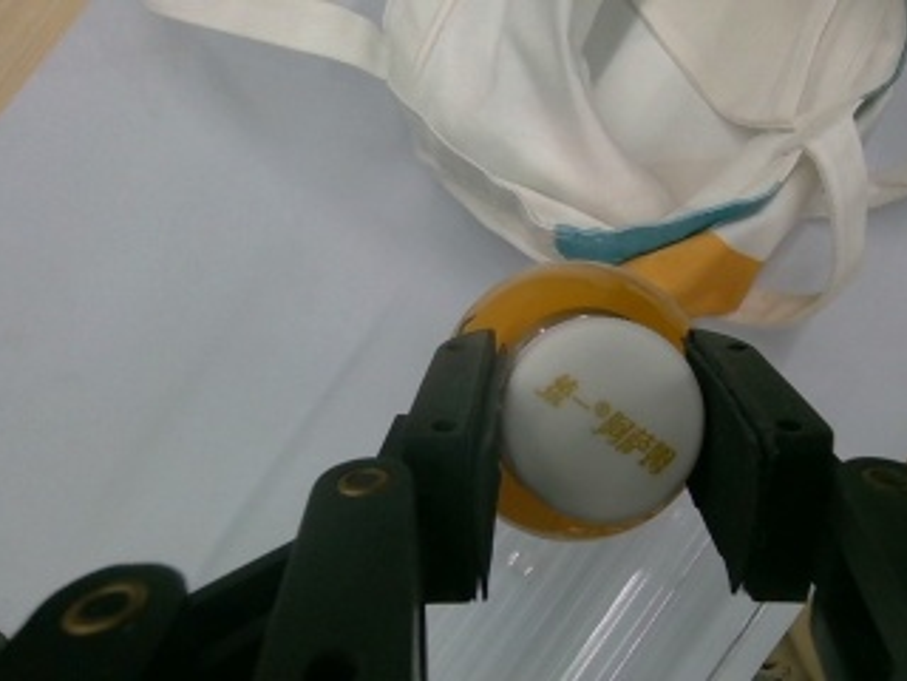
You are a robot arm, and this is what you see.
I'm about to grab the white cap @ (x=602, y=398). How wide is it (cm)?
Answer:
3.0 cm
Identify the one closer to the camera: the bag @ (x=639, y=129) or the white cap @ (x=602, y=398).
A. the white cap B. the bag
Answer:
A
